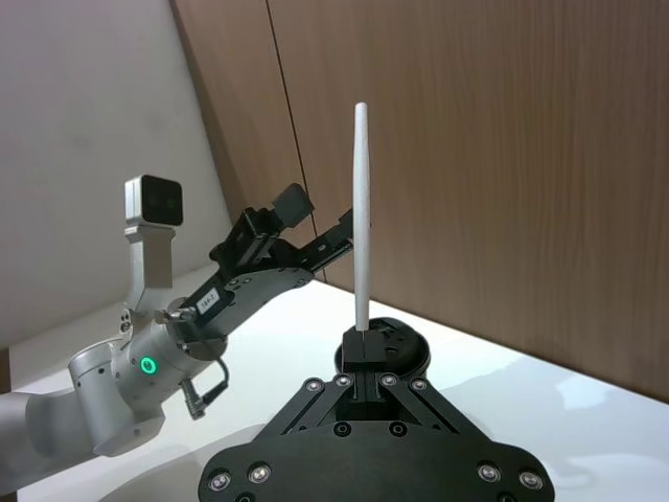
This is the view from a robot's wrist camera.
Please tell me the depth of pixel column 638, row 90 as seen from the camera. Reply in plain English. The estimated depth of pixel column 638, row 90 from the camera is 12.5in.
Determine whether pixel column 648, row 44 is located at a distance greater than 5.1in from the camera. Yes.
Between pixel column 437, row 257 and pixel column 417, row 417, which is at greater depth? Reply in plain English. Measured from the camera, the farther of pixel column 437, row 257 and pixel column 417, row 417 is pixel column 437, row 257.
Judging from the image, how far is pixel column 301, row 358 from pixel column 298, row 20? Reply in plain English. The estimated distance from pixel column 298, row 20 to pixel column 301, row 358 is 18.8in.
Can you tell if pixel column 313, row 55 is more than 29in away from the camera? No.
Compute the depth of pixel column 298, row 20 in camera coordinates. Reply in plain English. The range from the camera to pixel column 298, row 20 is 22.9in.
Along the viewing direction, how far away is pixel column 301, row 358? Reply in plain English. Pixel column 301, row 358 sits 22.4in from the camera.
